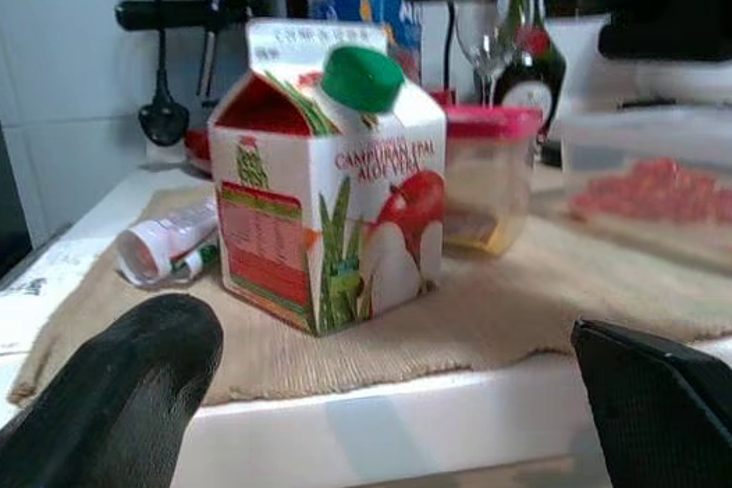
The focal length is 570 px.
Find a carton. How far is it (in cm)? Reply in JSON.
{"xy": [326, 191], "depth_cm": 18.9}
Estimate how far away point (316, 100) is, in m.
0.193
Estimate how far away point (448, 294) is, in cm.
23.6
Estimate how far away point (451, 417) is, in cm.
18.0
